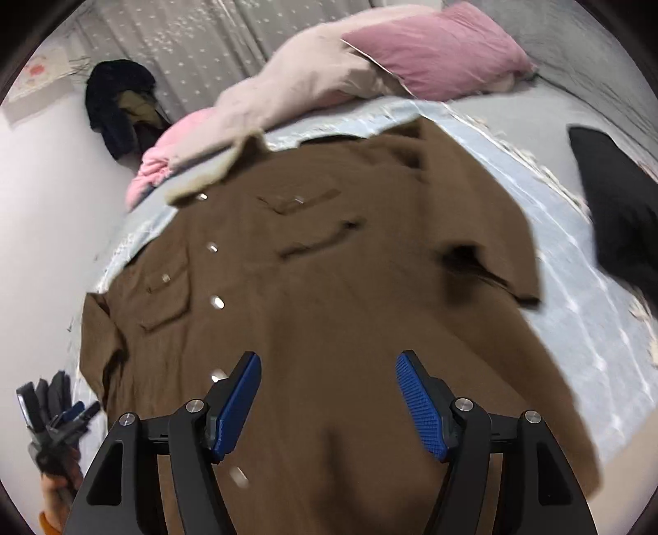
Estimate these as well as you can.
**Question:** Compared with the spot at pixel (x=376, y=121), is the spot at pixel (x=473, y=155) closer to the camera? True or false?
**Answer:** true

**Question:** Compared with the spot at pixel (x=448, y=364), is the spot at pixel (x=139, y=142) closer to the camera? True or false?
**Answer:** false

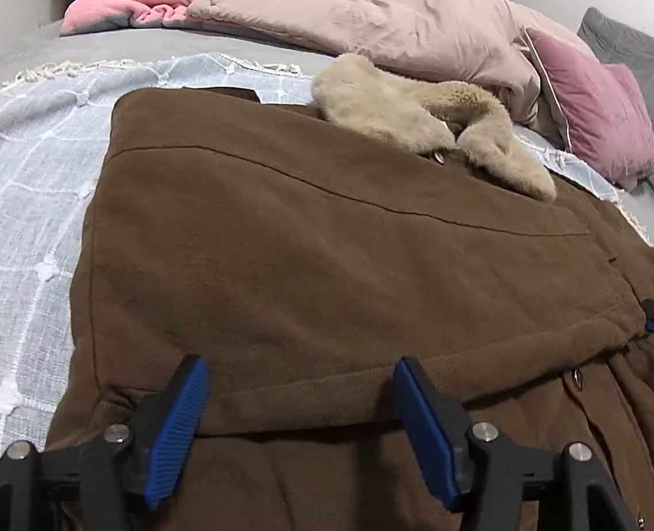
**Question:** Compared with the spot at pixel (x=548, y=508), is the spot at pixel (x=189, y=265) closer to the camera? True or false?
**Answer:** false

**Question:** Compared with the spot at pixel (x=578, y=250), is the spot at pixel (x=169, y=196) closer to the camera? True or false?
**Answer:** true

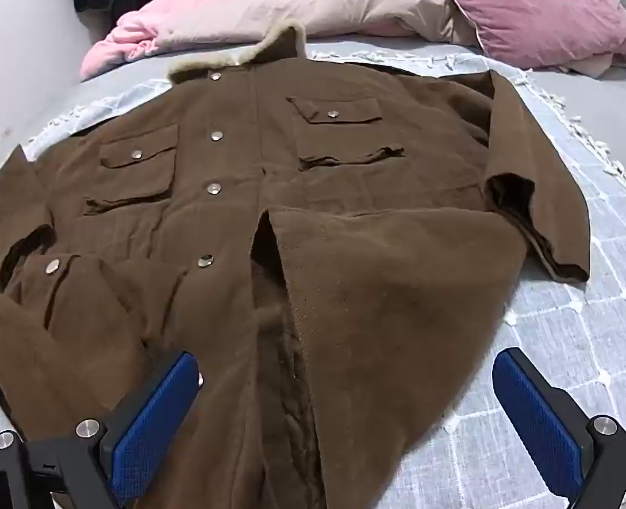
**Question:** Compared with the spot at pixel (x=449, y=238), is the spot at pixel (x=614, y=114) closer to the camera? True or false?
**Answer:** false

**Question:** Compared with the spot at pixel (x=592, y=184), is the spot at pixel (x=151, y=462) closer to the camera? True or false?
**Answer:** true

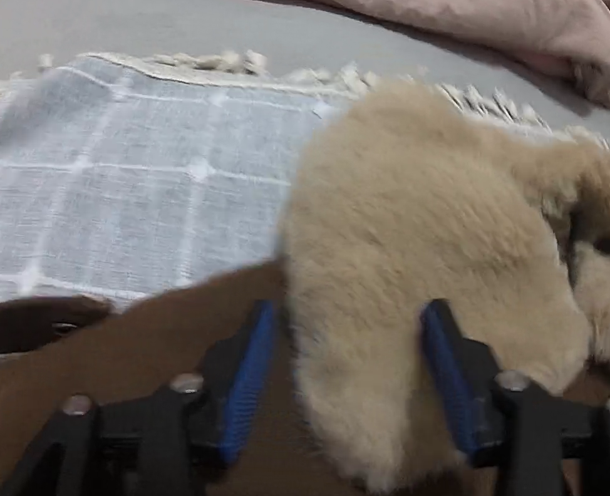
**Question:** Compared with the spot at pixel (x=502, y=44), is the spot at pixel (x=542, y=346) closer to the camera? True or false?
**Answer:** true

**Question:** Compared with the spot at pixel (x=202, y=151), is the spot at pixel (x=414, y=470) closer to the camera? True or false?
**Answer:** true

